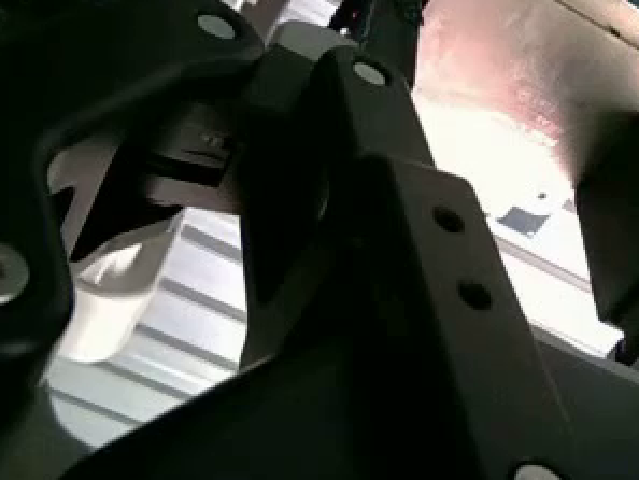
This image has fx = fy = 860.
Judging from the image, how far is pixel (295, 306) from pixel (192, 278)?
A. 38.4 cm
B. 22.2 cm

A

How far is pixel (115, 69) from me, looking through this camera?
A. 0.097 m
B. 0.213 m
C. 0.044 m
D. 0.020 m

A

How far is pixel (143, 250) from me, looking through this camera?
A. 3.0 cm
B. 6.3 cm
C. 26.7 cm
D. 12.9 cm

C

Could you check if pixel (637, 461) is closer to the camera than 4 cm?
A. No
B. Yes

A

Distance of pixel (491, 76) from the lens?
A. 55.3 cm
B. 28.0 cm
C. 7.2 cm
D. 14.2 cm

D

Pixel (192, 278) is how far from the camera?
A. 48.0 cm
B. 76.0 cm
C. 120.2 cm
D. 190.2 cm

A

